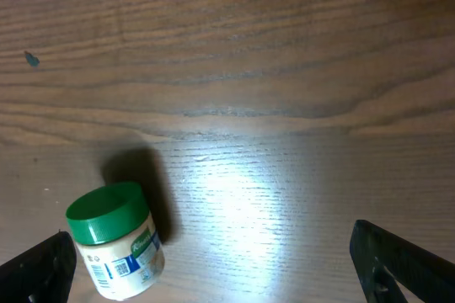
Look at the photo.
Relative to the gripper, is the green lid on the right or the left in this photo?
left
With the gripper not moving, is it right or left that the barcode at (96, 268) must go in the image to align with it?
right
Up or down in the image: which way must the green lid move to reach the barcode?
down
